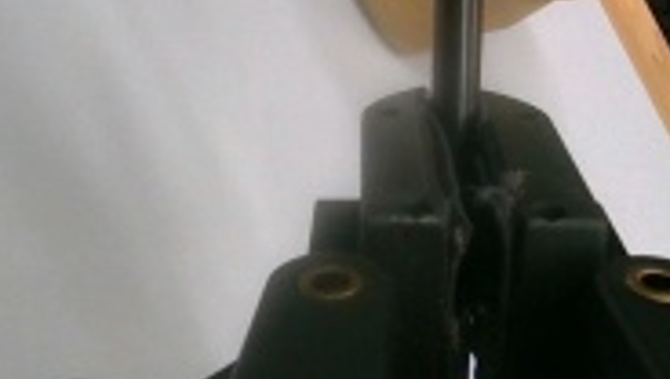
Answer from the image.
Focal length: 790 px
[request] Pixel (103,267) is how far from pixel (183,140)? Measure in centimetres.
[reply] approx 4.2 centimetres
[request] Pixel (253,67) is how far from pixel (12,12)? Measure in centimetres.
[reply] approx 7.1 centimetres
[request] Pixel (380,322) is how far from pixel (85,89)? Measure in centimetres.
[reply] approx 16.0 centimetres
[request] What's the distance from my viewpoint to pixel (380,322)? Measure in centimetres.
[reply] The camera is 6.8 centimetres from pixel (380,322).
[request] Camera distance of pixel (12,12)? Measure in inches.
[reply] The depth is 7.9 inches.
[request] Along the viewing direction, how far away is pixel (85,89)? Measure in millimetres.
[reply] Roughly 207 millimetres from the viewpoint.
